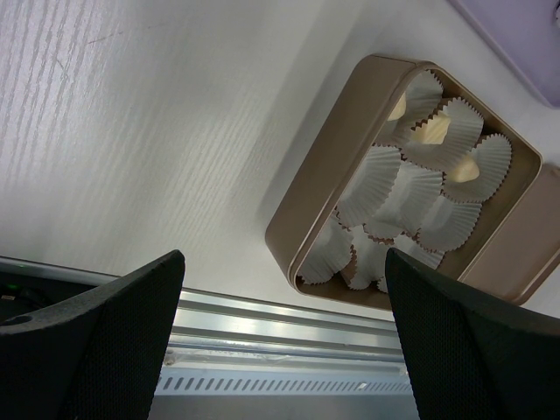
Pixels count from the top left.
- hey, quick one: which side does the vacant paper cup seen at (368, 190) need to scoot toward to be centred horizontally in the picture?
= left
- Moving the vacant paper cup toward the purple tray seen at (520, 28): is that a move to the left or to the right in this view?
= right
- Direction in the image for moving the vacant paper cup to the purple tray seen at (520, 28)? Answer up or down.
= up
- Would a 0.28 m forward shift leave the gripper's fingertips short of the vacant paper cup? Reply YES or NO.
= NO
